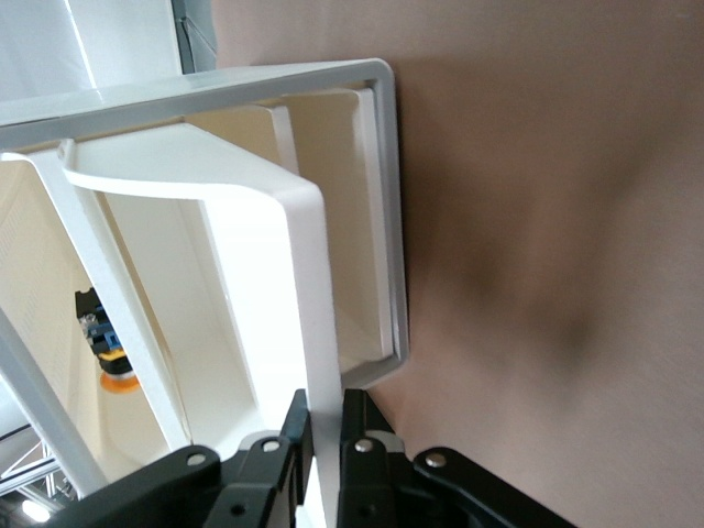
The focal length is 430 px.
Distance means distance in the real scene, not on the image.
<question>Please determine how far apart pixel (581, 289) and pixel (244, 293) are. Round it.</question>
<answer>18 centimetres</answer>
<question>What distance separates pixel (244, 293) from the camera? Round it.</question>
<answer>23 centimetres</answer>
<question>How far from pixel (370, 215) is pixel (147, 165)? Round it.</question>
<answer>22 centimetres</answer>
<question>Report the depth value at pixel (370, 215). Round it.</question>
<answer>36 centimetres</answer>
